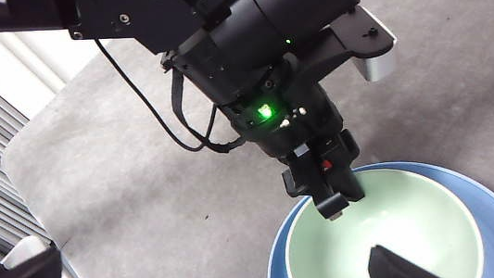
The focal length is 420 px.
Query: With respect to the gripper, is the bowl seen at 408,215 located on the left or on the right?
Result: From what I can see, right.
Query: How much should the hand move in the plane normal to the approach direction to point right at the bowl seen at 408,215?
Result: It's 16.5 cm right and 10.3 cm down.
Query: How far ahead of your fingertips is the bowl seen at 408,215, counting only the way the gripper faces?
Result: About 21.2 cm along the axis.
